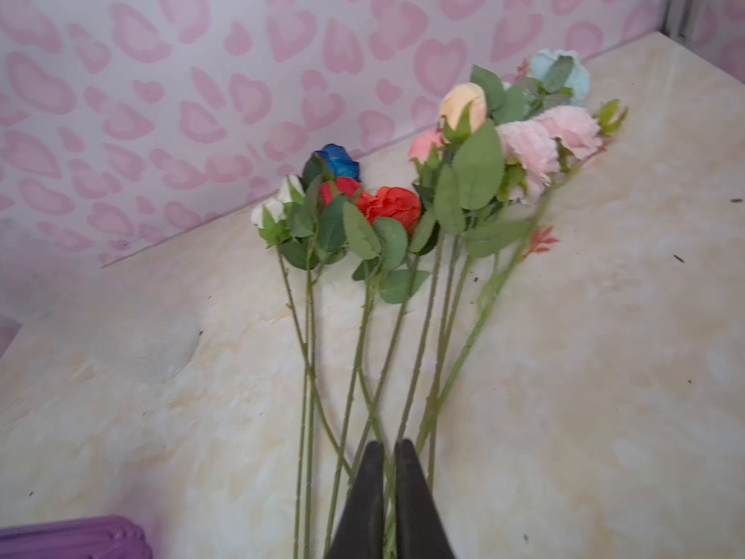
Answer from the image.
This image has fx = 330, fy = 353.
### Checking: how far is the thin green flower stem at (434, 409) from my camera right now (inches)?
I'd say 9.9 inches.

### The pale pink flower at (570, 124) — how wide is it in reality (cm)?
roughly 3.7 centimeters

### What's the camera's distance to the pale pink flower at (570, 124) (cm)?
I'd say 30.3 centimeters.

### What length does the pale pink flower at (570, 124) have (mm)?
Somewhere around 54 millimeters.

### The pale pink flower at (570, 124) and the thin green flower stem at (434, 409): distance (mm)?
Approximately 262 millimeters.

